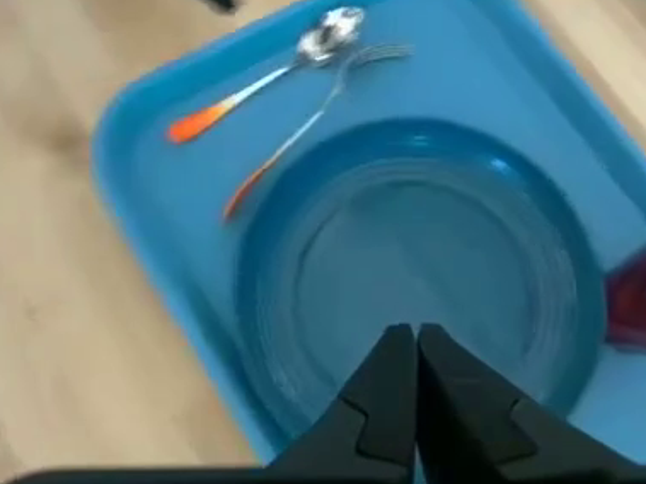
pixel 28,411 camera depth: 36.3 cm.
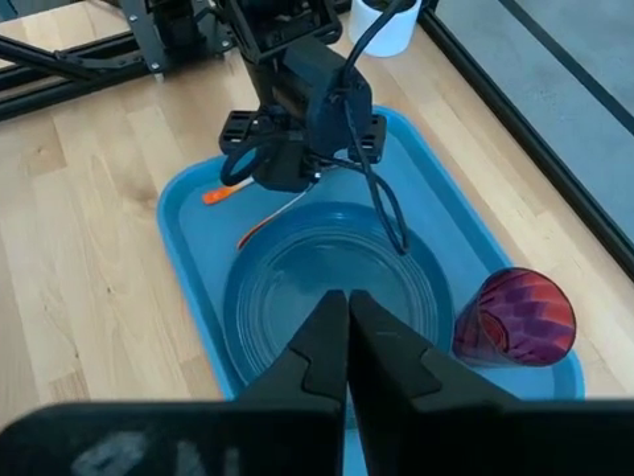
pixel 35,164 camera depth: 55.4 cm.
